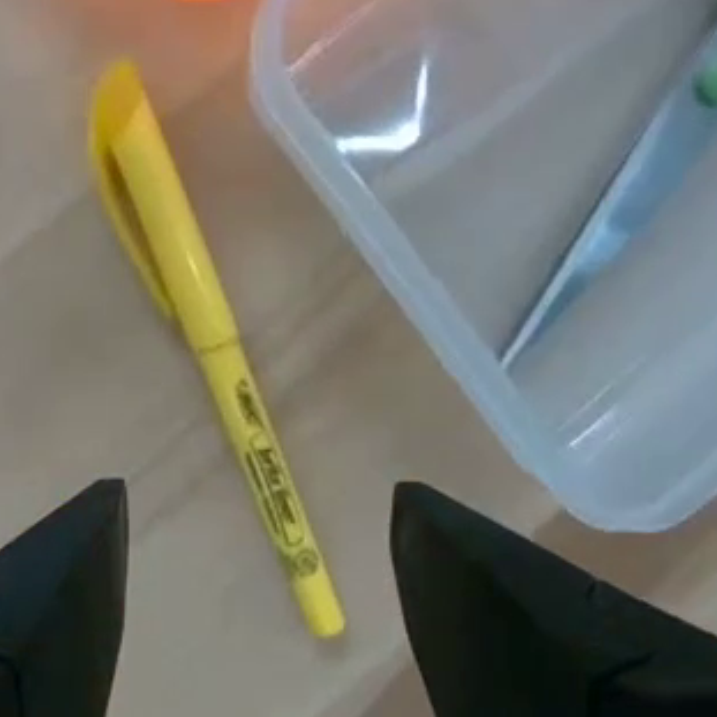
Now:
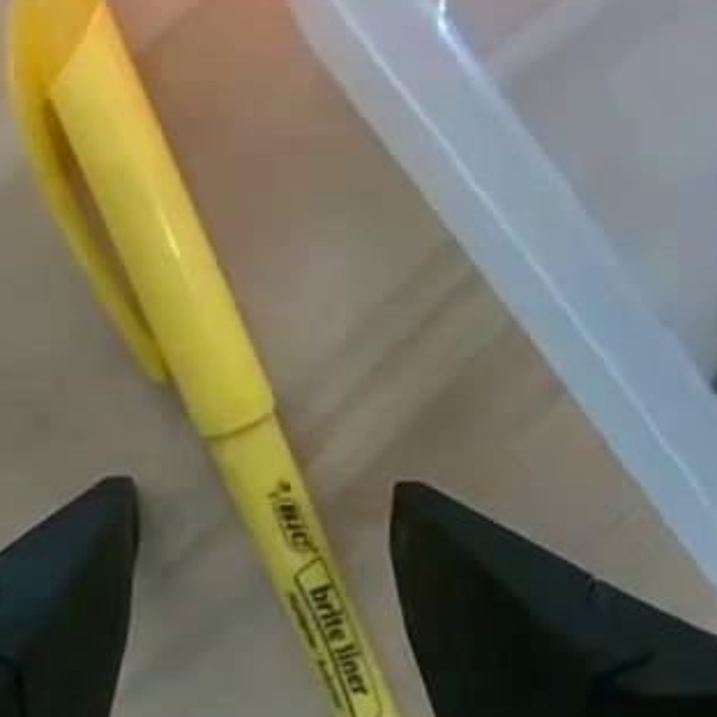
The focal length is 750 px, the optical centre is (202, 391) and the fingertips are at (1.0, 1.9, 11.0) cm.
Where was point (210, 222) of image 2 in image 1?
[202, 220]
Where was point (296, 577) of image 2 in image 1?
[250, 442]
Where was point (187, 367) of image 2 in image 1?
[185, 310]
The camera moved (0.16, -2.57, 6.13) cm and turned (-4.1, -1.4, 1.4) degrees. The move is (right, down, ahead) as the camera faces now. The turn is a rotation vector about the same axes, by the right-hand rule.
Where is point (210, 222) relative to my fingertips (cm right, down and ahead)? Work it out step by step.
Match in image 1: (202, 220)
Lens distortion: small
Corrected for the turn = (202, 220) rotated by (4.1, 1.4, -1.4) degrees = (216, 162)
Shift in y = 162 - 222 = -60 px
Pixels from centre = 162 - 391 = -229 px
Depth = (focal length · move down - pixels from centre · move ahead) / shift = (750 · (-2.57) - (-229) · 6.13) / (-60) = (-1927.5 - (-1403.77)) / (-60) = -523.73 / (-60) = 8.7 cm
Right of the camera = (x - centre x) · depth / focal length = (210 - 202) · 8.7 / 750 = 0.1 cm
Down from the camera = (y - centre y) · depth / focal length = (222 - 391) · 8.7 / 750 = -2.0 cm
From the fingertips = (right, down, depth) - fingertips = (0.1, -2.0, 8.7) - (1.0, 1.9, 11.0) = (-0.9, -3.9, -2.3) cm
If I closed now, would that point be between the fingertips? no
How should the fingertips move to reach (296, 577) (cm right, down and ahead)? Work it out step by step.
Match in image 1: (250, 442)
Lens distortion: small
Corrected for the turn = (250, 442) rotated by (4.1, 1.4, -1.4) degrees = (269, 387)
Shift in y = 387 - 577 = -190 px
Pixels from centre = 387 - 391 = -4 px
Depth = (focal length · move down - pixels from centre · move ahead) / shift = (750 · (-2.57) - (-4) · 6.13) / (-190) = (-1927.5 - (-24.52)) / (-190) = -1902.98 / (-190) = 10.0 cm
Right of the camera = (x - centre x) · depth / focal length = (296 - 202) · 10.0 / 750 = 1.3 cm
Down from the camera = (y - centre y) · depth / focal length = (577 - 391) · 10.0 / 750 = 2.5 cm
From the fingertips = (right, down, depth) - fingertips = (1.3, 2.5, 10.0) - (1.0, 1.9, 11.0) = (0.3, 0.6, -1.0) cm
If I closed now, would that point be between the fingertips? yes
